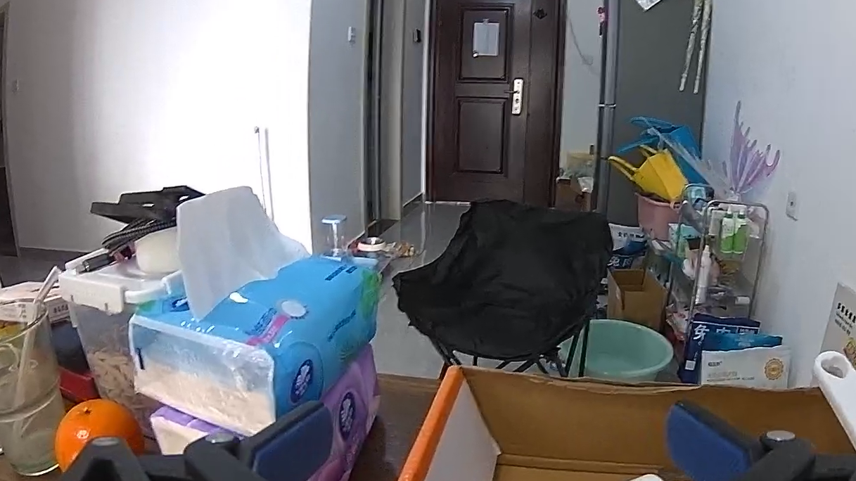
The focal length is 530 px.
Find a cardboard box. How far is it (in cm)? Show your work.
Position in the image: (638, 297)
Endpoints: (608, 299), (665, 299)
Span in pixels = 665 − 608 = 57 px
Physical span ≈ 23.9 cm
Distance = focal length × physical span ÷ span in pixels = 530 × 23.9 ÷ 57 = 222.2 cm
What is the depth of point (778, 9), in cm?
156.1
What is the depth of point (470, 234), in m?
1.621
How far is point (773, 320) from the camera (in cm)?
163.6
